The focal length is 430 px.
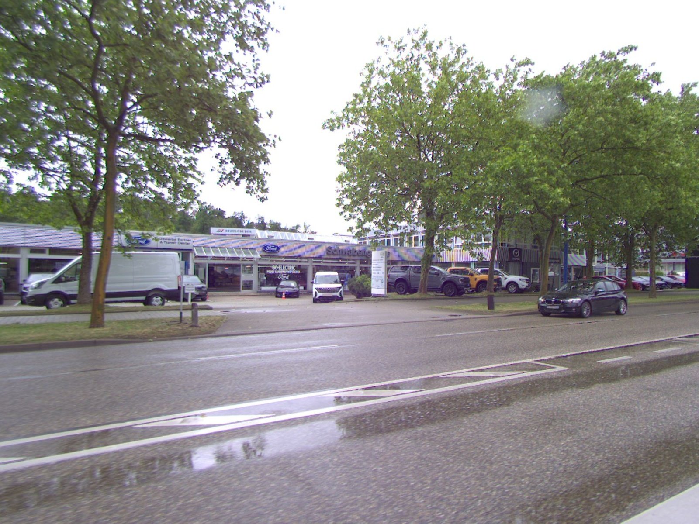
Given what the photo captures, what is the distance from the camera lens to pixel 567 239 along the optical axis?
104ft

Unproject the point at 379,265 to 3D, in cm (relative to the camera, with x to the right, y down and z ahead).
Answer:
(164, 17, 2324)

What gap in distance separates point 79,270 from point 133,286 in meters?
2.92

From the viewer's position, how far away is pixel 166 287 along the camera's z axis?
19409 millimetres

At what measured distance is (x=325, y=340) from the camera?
9573 mm

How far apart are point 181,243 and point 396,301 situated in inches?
718

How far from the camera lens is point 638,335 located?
10.2 metres

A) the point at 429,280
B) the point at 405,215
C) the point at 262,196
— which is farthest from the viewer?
the point at 429,280

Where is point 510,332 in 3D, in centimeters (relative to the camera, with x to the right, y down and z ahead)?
(402, 170, 1074)

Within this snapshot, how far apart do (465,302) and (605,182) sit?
857 cm

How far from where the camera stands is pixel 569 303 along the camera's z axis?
16650 millimetres

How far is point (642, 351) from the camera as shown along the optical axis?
8.11 metres

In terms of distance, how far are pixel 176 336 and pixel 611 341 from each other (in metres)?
9.89

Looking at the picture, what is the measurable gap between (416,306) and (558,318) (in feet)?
19.0

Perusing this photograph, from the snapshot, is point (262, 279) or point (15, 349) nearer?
point (15, 349)

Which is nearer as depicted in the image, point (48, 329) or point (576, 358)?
point (576, 358)

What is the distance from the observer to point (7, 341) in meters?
8.77

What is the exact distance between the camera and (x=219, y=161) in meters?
13.5

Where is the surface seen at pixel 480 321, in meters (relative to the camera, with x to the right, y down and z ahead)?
(4.12, 1.80, 13.56)

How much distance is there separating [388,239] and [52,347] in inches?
1758

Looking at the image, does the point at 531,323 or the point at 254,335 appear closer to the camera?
the point at 254,335

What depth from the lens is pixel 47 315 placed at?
42.7 feet

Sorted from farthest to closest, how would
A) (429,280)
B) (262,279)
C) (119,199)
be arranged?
(262,279) > (429,280) > (119,199)
